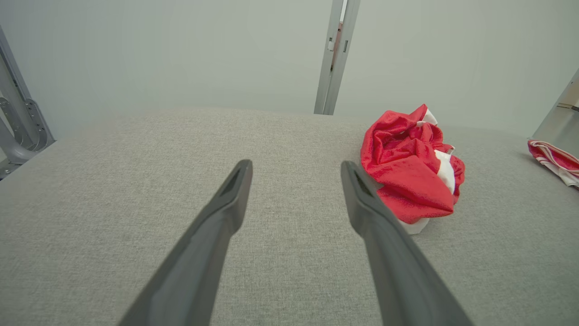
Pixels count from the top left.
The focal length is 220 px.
1. Please tell me the depth of pixel x=466, y=268 as seen from the camera. Reply in plain English.
21.0 centimetres, roughly.
2. Please tell me the depth of pixel x=389, y=104 as seen from the camera. Reply in plain English.
83.0 centimetres, roughly.
3. Please tell me the depth of pixel x=308, y=127 as seen from the camera. Reply in plain English.
41.4 centimetres, roughly.
4. Please tell me the depth of pixel x=59, y=135 as seen from the camera. Reply in plain English.
79.9 centimetres, roughly.
5. Please tell me the depth of pixel x=151, y=207 as seen from the camera. Reply in plain English.
22.7 centimetres, roughly.
6. Please tell me the depth of pixel x=166, y=171 as seen from the camera. Reply in plain English.
27.4 centimetres, roughly.
7. How far is pixel x=109, y=247 from where the picture was taken? Reply in plain English.
Maybe 19.0 centimetres.
8. Not the pixel distance, the real one: how far is pixel x=59, y=135 from pixel x=166, y=171? Reply in plain English.
Approximately 90.5 centimetres.
